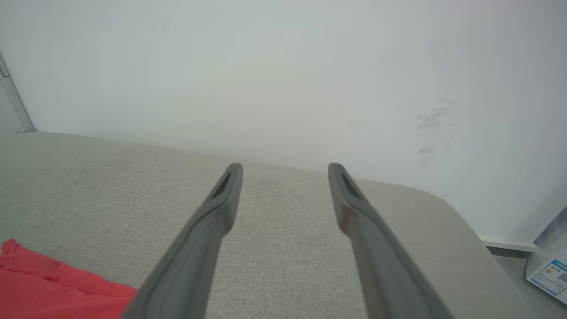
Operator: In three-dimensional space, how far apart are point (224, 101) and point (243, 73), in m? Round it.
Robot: Best guess: 0.10 m.
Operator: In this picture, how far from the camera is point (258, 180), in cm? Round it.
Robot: Looks like 43 cm.
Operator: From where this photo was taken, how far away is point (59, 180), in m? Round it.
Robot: Around 0.36 m.
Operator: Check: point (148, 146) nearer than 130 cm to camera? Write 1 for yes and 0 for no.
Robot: 1
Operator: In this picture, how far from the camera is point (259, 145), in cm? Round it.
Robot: It's roughly 68 cm from the lens.
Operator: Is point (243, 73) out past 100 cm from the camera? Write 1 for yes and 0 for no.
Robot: 0
